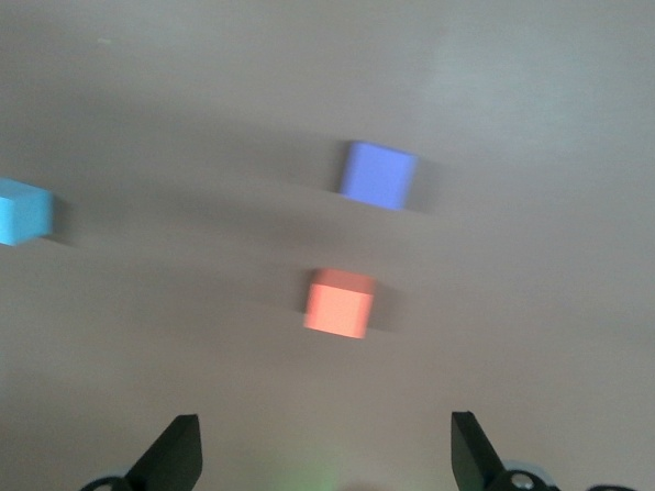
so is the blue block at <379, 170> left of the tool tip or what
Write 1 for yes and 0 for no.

0

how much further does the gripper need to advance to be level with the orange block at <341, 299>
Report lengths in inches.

Approx. 13.3 in.

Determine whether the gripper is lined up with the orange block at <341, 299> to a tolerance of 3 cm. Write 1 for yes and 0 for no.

1

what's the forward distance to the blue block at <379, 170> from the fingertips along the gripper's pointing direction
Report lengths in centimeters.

Approx. 29.7 cm.

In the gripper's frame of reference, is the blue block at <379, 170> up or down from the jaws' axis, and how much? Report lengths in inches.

4.9 in up.

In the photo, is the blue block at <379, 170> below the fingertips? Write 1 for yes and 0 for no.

0.

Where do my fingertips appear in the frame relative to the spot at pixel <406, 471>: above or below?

Above.

